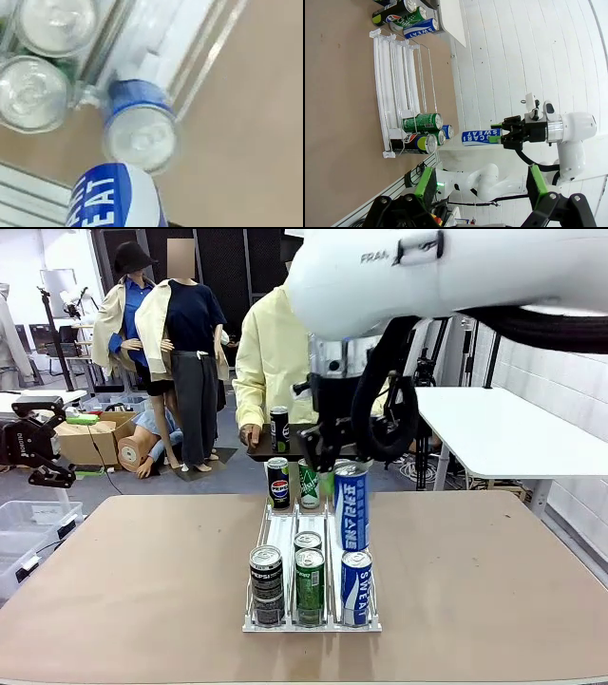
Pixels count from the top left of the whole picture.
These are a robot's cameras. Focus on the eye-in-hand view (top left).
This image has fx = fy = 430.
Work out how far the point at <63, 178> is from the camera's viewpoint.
About 17.3 in
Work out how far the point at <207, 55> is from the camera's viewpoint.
About 16.4 in
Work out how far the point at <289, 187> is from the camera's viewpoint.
About 18.6 in
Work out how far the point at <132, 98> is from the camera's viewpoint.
About 11.5 in
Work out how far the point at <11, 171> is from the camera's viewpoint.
About 23.0 in
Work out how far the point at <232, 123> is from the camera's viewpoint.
About 17.4 in
